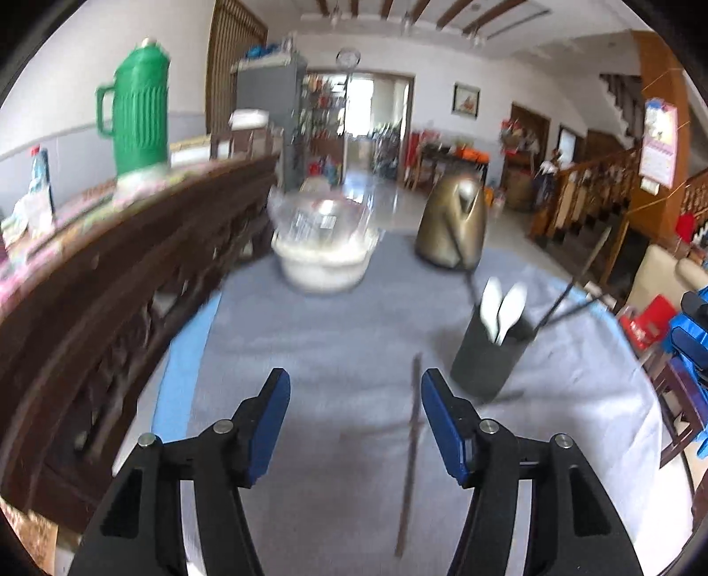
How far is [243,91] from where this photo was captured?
196.1cm

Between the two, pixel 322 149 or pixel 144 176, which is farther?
pixel 322 149

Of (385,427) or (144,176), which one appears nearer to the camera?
(385,427)

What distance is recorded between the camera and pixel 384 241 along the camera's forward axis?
66.7cm

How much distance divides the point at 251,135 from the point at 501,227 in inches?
119.83

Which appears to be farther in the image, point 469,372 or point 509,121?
point 509,121

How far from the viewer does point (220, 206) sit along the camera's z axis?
48.8cm

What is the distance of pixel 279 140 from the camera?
2.082 metres

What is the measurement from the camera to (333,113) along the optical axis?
3592 millimetres

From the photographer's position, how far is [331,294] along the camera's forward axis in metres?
0.462

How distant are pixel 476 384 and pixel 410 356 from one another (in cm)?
10.2

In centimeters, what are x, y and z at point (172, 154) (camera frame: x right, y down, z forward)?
(-113.5, -93.3, 122.4)

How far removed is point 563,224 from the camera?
2443 millimetres

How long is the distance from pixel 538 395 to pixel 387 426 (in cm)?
22.3

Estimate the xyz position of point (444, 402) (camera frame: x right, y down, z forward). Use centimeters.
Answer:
(3.3, 3.6, 9.1)

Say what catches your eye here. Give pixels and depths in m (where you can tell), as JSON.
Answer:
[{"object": "gold kettle", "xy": [452, 226], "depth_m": 0.504}, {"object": "dark wooden sideboard", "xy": [111, 275]}, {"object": "round table", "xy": [310, 355], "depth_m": 0.347}, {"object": "dark utensil cup", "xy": [491, 355], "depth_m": 0.251}, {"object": "green thermos", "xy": [137, 115]}]

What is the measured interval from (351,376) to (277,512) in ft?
0.601

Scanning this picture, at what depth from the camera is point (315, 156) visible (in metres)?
3.836
